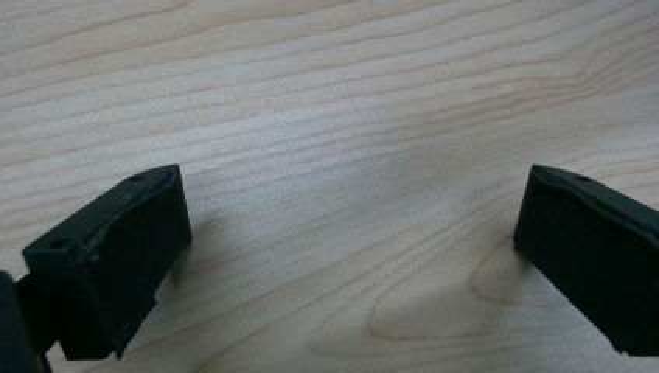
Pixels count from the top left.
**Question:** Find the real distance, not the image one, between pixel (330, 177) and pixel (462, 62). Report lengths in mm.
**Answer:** 78 millimeters.

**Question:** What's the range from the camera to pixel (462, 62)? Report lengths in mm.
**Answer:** 146 millimeters.

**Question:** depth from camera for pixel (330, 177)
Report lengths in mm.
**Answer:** 130 millimeters.

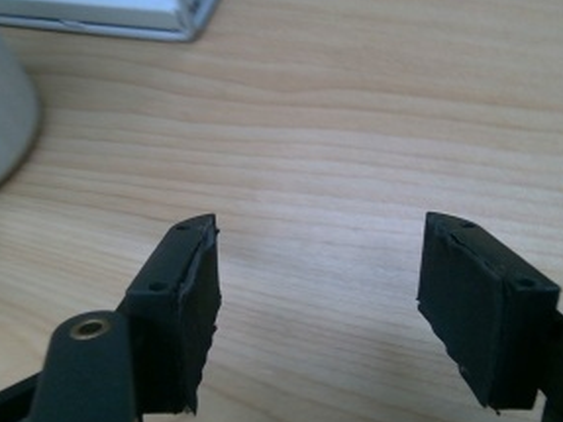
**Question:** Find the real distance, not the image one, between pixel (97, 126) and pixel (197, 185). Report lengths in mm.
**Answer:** 53 millimeters.

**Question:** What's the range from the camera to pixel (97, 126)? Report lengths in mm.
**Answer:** 169 millimeters.

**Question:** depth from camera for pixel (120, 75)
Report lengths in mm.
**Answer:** 184 millimeters.

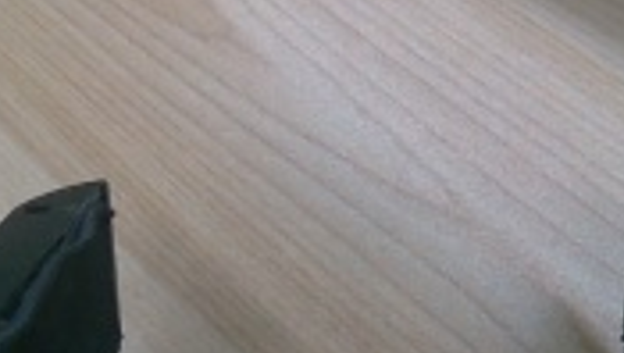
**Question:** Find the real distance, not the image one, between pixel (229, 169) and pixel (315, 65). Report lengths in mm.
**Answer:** 24 millimeters.

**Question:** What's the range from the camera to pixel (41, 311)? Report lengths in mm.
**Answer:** 72 millimeters.

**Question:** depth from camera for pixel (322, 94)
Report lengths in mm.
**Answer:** 132 millimeters.

